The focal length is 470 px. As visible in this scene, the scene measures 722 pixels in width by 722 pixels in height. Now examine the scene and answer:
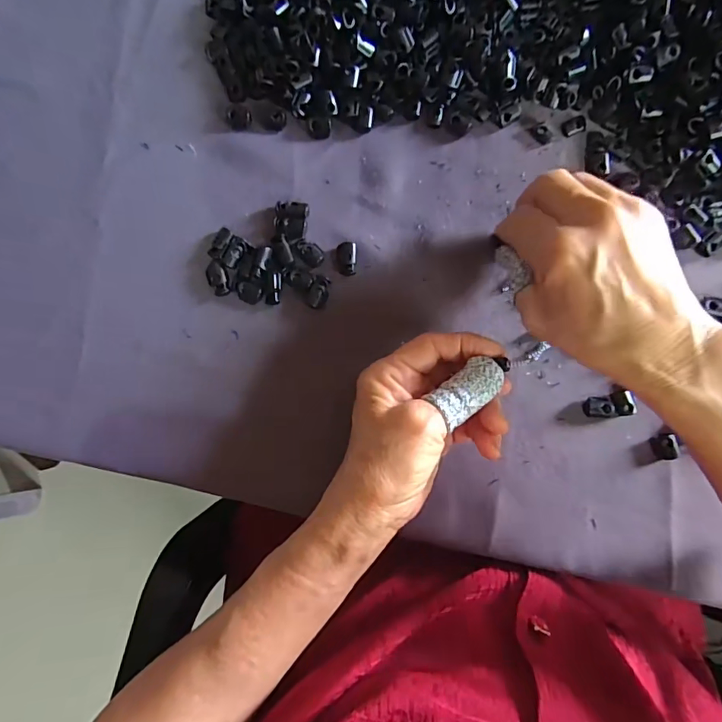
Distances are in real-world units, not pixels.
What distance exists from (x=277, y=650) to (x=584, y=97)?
37.5 cm

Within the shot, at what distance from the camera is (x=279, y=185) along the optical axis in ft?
1.024

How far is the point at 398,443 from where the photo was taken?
0.746 ft

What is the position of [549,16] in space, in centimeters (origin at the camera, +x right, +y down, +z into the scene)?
(12.2, -22.3, 30.6)

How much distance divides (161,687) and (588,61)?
429mm

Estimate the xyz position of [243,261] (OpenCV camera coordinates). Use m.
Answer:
(-0.074, -0.063, 0.301)

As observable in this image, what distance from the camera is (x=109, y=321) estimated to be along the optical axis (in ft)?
1.008

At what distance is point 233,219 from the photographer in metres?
0.310

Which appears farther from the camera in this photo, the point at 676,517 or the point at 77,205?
the point at 77,205

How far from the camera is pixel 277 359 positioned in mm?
300

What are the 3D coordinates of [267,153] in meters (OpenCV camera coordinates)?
(-0.062, -0.138, 0.315)

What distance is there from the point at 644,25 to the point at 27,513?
3.364 ft

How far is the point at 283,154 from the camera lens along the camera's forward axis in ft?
1.029

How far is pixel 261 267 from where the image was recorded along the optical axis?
0.298 meters

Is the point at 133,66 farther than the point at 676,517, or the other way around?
the point at 133,66

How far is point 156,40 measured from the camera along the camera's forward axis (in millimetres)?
329

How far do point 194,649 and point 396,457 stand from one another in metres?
0.144

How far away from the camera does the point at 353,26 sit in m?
0.296

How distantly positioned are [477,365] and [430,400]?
3.5 cm

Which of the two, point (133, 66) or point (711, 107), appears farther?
point (133, 66)

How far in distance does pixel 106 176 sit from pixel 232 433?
0.191 metres
